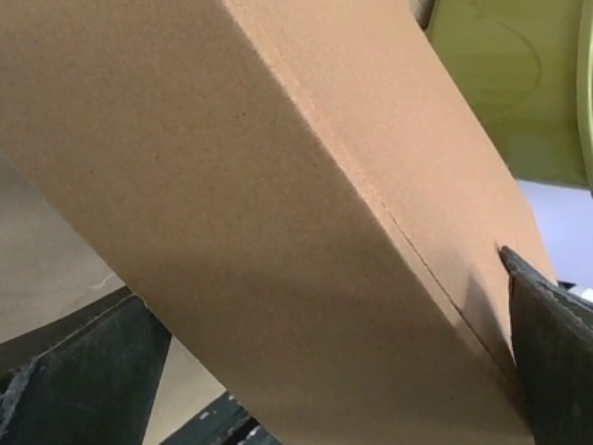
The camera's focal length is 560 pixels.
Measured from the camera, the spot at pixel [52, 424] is 96 millimeters away.
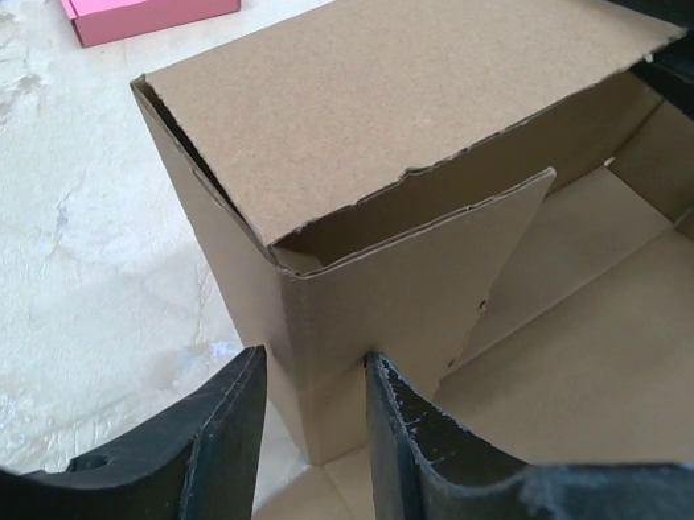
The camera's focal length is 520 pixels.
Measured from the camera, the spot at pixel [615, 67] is 111 millimeters away.
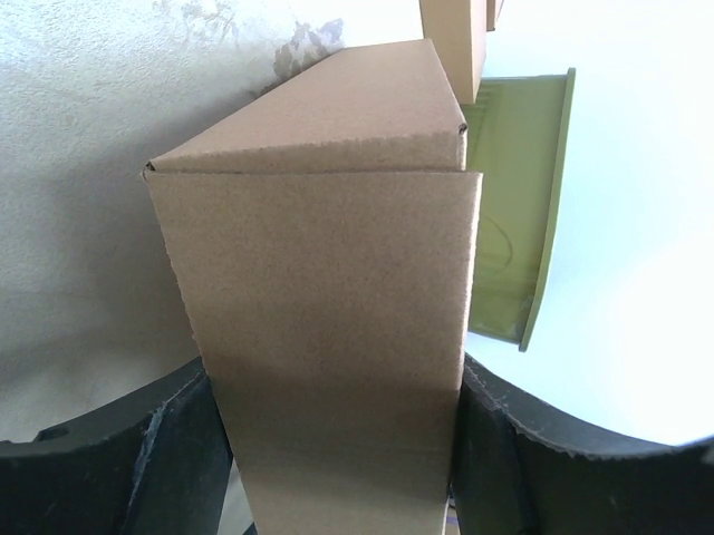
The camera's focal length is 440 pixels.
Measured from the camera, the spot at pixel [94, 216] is 146 millimeters away.
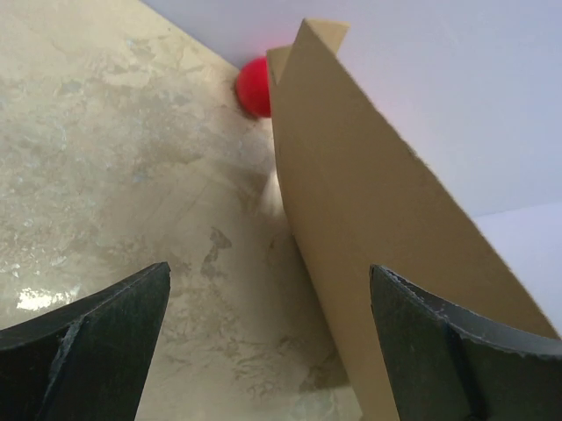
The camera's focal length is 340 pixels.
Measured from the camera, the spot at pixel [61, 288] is 271 millimeters away.
